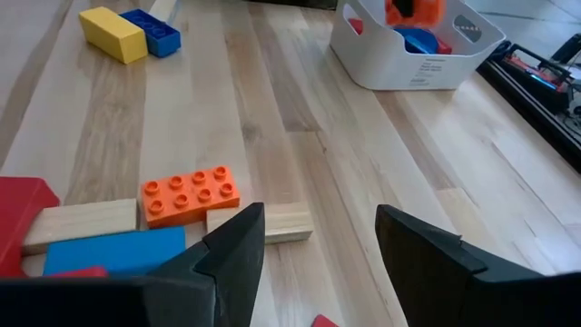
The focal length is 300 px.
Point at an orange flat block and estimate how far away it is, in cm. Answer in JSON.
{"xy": [190, 193], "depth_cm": 20.7}
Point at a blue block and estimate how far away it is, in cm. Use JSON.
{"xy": [114, 252], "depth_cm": 17.7}
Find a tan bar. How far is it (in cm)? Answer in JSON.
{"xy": [276, 221], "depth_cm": 21.4}
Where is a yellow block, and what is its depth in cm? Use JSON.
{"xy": [112, 34], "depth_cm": 28.9}
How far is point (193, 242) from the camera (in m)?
0.21
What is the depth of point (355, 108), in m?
0.35
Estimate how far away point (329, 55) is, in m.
0.41
